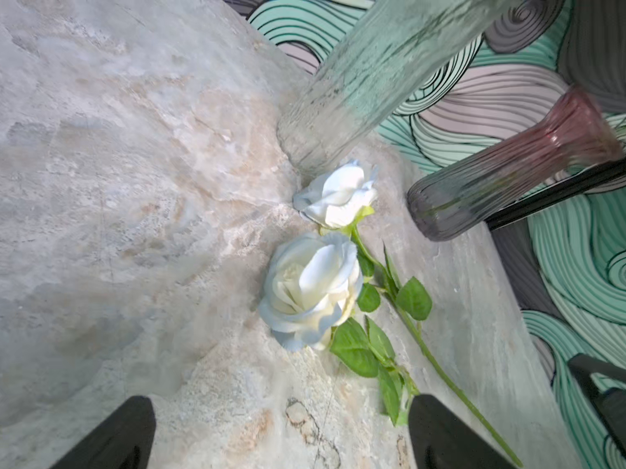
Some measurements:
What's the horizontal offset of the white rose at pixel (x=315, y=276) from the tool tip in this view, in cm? About 2.2 cm to the right, I think.
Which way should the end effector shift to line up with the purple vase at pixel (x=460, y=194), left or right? Looks like right.
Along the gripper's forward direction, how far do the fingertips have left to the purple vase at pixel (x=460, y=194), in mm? Estimated 334 mm.
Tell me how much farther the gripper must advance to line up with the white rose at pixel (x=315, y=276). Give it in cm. 9.3 cm from the fingertips.
